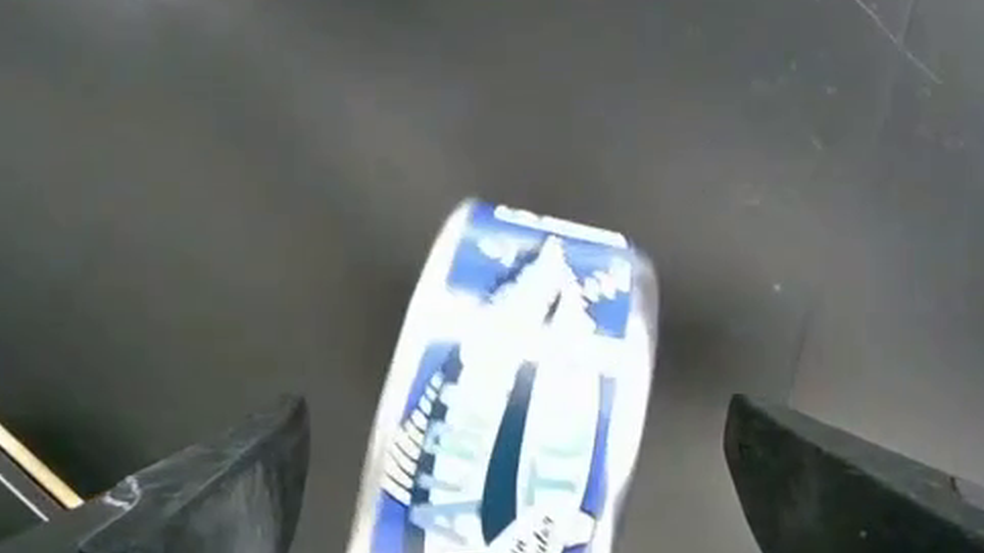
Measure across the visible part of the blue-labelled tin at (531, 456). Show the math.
True span ≈ 3.2 cm
Endpoints: (379, 418), (627, 480)
Span in pixels = √((627 − 379)² + (480 − 418)²) = 256 px
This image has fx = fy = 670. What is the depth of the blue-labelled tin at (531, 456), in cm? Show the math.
Depth = focal length × true span / span in pixels = 670 × 3.2 / 256 = 8.4 cm
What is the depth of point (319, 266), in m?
0.173
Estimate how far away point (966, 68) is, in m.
0.147
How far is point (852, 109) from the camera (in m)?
0.151
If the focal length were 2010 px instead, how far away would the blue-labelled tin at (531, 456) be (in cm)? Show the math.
Depth = focal length × true span / span in pixels = 2010 × 3.2 / 256 = 25.1 cm
